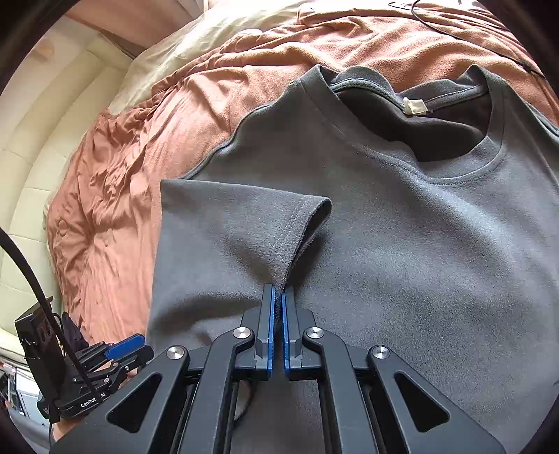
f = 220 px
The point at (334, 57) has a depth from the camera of 0.172 m.
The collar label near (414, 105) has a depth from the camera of 0.110 m.
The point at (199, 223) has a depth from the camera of 0.166 m.
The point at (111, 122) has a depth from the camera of 0.497 m.
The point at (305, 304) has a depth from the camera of 0.126 m.
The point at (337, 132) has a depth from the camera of 0.134 m.
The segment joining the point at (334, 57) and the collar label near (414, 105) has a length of 0.122 m.
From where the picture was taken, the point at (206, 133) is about 0.241 m away.
